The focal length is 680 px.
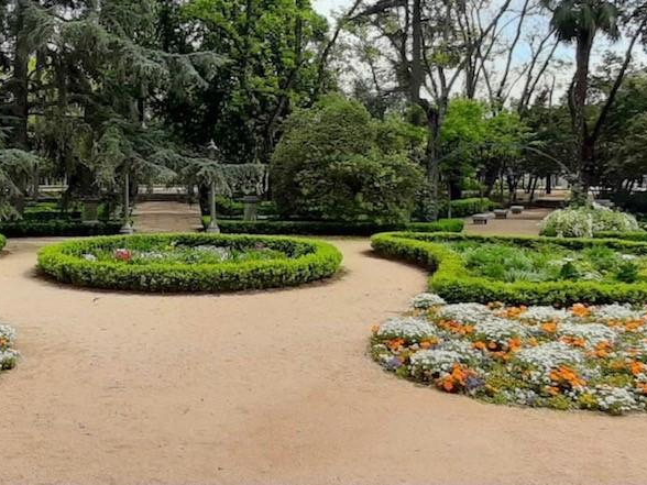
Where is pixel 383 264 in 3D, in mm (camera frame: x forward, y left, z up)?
(11796, -943, -368)

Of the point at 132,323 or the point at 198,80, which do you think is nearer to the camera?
the point at 132,323

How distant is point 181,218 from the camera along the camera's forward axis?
23.3 m

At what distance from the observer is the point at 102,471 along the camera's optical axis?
10.9 ft

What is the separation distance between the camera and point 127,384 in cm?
480

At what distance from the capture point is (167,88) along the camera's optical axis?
1853cm

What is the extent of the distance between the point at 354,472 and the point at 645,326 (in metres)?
4.08

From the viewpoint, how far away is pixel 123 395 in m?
4.55

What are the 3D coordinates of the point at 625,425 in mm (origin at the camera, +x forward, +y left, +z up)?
(4518, -1763, -1098)

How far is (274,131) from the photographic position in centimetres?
2530

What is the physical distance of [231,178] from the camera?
17.3 meters

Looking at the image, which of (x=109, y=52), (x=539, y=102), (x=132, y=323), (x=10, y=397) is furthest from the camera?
(x=539, y=102)

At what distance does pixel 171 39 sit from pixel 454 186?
45.0 ft

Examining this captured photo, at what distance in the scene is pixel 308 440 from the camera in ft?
13.0

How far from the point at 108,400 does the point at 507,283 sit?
525 centimetres

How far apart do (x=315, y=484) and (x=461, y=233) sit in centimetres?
1124

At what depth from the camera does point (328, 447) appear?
3.88m

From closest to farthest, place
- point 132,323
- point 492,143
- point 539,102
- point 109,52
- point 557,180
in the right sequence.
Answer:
point 132,323
point 109,52
point 492,143
point 539,102
point 557,180

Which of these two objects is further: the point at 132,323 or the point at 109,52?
the point at 109,52

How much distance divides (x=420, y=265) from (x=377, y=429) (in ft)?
24.8

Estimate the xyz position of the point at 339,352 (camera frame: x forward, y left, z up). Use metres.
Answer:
(6.03, -0.11, -0.96)

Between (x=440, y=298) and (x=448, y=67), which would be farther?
(x=448, y=67)

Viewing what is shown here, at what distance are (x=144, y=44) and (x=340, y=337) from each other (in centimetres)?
1617
